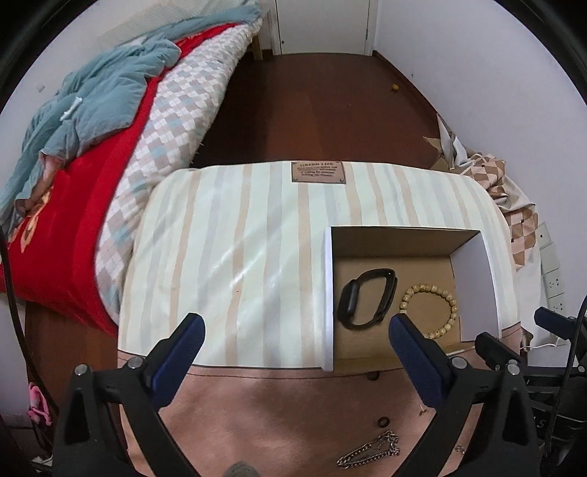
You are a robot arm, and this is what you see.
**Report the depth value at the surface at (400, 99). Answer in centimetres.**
112.0

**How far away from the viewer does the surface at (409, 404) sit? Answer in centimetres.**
18.4

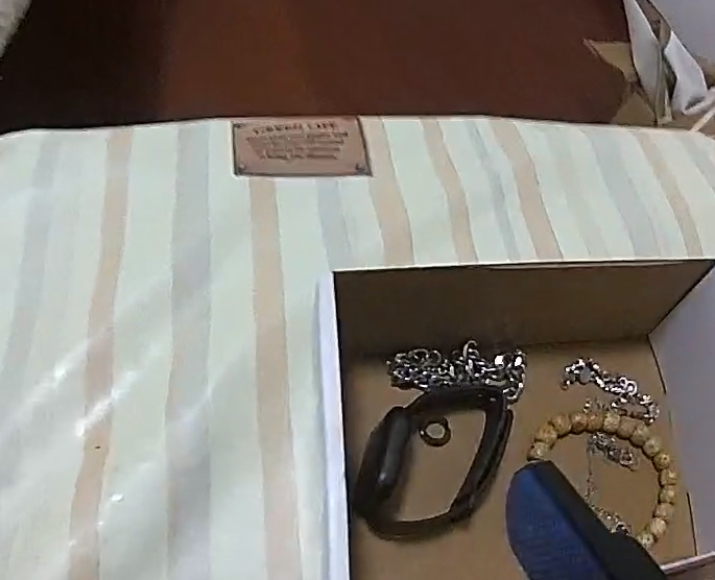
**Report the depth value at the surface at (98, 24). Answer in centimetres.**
107.7

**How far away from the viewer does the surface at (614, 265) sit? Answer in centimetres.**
24.4

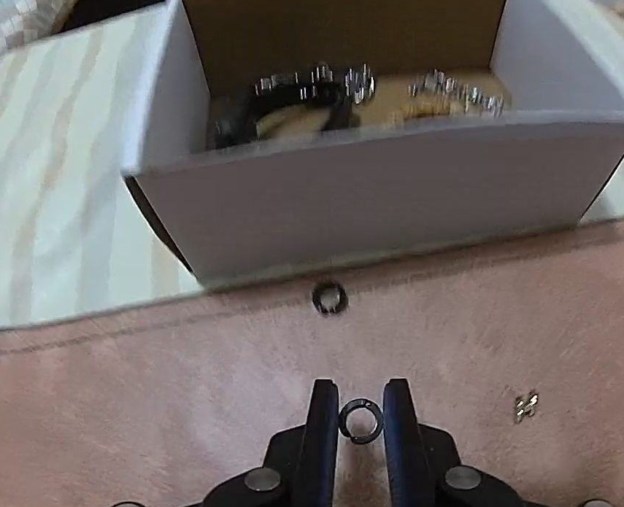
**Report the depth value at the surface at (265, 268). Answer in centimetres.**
18.3

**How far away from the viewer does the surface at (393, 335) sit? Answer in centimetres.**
16.8

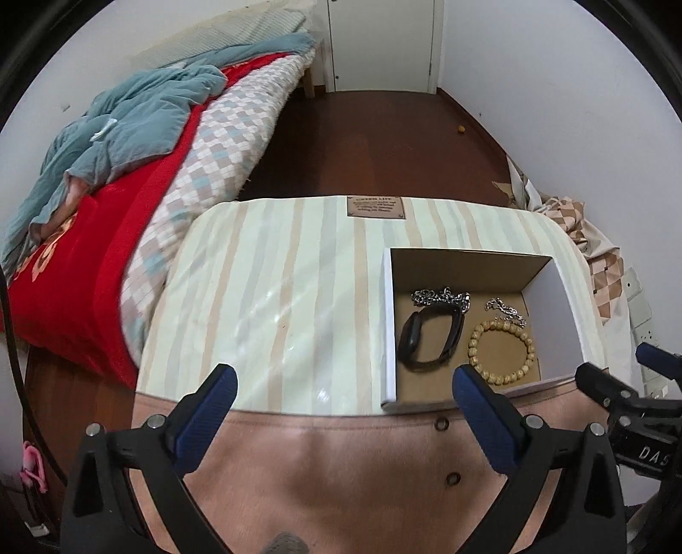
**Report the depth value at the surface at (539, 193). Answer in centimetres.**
74.3

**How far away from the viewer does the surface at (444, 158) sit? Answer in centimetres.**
114.1

